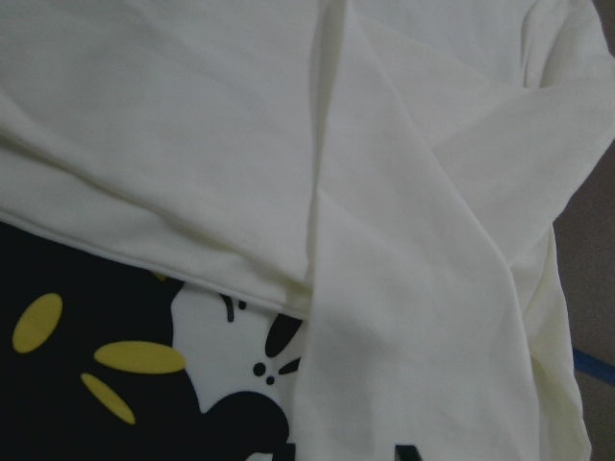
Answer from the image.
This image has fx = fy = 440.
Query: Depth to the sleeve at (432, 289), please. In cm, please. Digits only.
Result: 19.1
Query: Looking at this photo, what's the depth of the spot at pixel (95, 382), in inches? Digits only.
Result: 5.7
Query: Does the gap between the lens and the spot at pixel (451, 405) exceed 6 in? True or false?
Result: True
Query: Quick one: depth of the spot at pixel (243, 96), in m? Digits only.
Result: 0.182
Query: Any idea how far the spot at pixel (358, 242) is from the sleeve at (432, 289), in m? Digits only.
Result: 0.039
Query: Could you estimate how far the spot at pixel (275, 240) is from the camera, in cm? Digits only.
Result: 17.0
